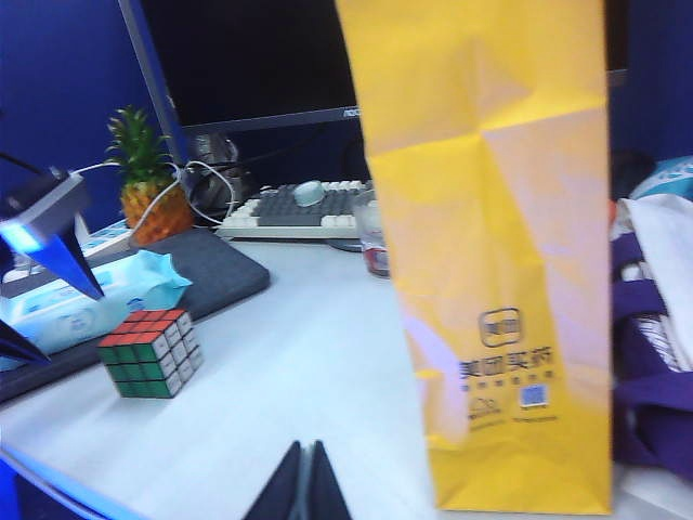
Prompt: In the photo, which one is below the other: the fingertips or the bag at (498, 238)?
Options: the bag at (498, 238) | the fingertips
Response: the fingertips

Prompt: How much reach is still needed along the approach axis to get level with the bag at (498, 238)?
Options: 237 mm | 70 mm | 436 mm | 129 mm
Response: 129 mm

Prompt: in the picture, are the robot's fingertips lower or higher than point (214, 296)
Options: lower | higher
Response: lower

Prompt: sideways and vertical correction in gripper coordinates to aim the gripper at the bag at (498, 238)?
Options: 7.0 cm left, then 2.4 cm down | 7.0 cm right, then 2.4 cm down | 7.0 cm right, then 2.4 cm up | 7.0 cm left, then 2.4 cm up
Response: 7.0 cm right, then 2.4 cm down

